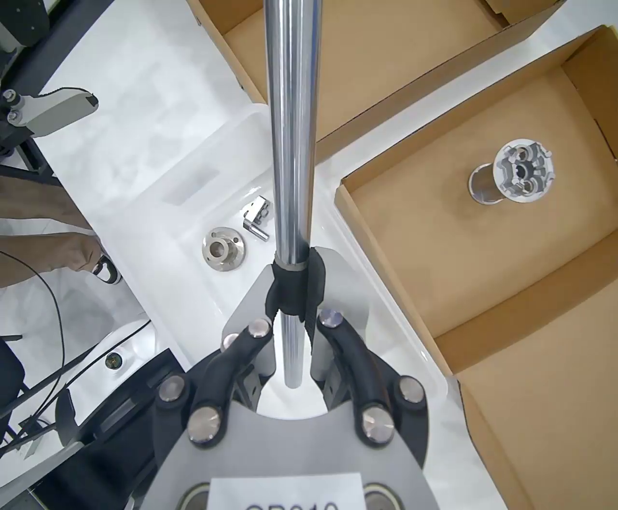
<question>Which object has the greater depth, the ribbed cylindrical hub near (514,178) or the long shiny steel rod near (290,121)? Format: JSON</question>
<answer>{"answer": "ribbed cylindrical hub"}</answer>
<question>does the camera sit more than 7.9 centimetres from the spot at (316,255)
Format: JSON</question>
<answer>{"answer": true}</answer>
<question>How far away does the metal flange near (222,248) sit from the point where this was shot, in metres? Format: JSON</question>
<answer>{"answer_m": 0.298}</answer>
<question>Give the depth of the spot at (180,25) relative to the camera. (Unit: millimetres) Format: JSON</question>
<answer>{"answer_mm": 288}</answer>
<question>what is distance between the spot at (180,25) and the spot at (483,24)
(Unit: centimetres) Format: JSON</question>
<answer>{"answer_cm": 37.8}</answer>
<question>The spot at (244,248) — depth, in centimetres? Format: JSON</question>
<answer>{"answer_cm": 29.6}</answer>
